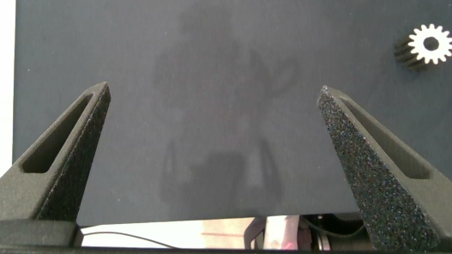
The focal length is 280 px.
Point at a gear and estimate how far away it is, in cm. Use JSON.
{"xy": [426, 46], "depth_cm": 28.9}
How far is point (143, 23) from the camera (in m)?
0.343
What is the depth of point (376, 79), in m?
0.305
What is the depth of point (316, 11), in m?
0.323
